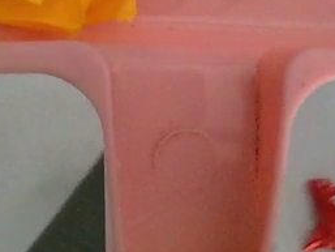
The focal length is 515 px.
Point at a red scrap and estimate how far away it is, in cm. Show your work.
Location: (327, 218)
Edge pixels: (328, 179), (328, 250)
Size in the image = 250 - 179 = 71 px
Actual size: about 6.5 cm
Depth = focal length * actual size / size in the image = 515 * 6.5 / 71 = 47.1 cm
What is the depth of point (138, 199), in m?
0.070
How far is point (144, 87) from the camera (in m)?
0.067
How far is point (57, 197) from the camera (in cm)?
38.3
